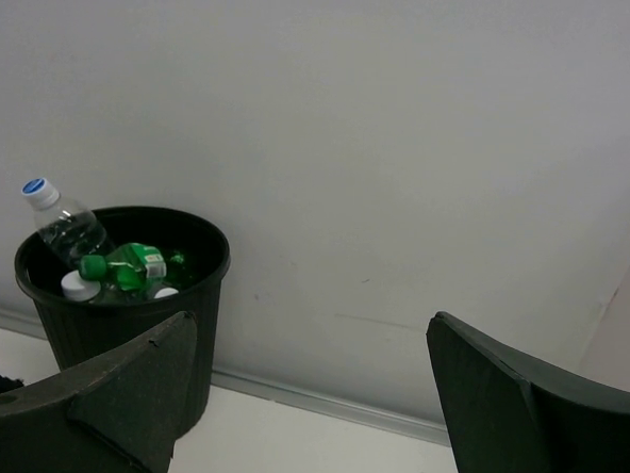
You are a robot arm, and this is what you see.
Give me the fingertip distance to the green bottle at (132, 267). The separation between the fingertips and the green bottle at (132, 267) measures 0.435 meters.
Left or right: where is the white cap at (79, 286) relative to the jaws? The lateral correction needed for the white cap at (79, 286) is to the left.
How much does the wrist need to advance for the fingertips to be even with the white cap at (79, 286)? The white cap at (79, 286) lies ahead of the gripper tips, along the gripper axis, by 0.219 meters.
